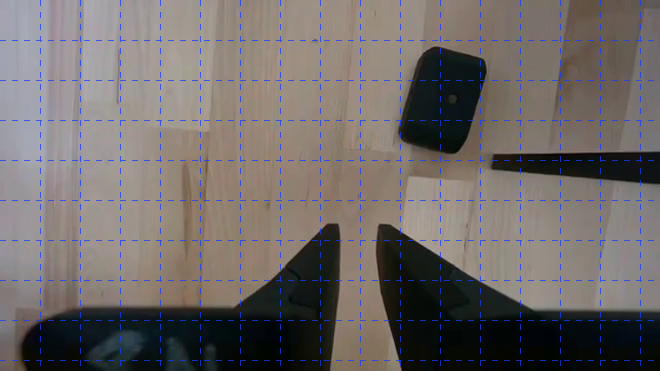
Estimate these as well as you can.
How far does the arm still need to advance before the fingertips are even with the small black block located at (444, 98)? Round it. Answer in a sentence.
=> That'd be 12 cm.
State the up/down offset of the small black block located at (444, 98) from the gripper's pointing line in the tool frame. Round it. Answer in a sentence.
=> Shift 3 cm up to line up.
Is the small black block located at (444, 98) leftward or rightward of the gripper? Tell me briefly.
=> Easy: right.
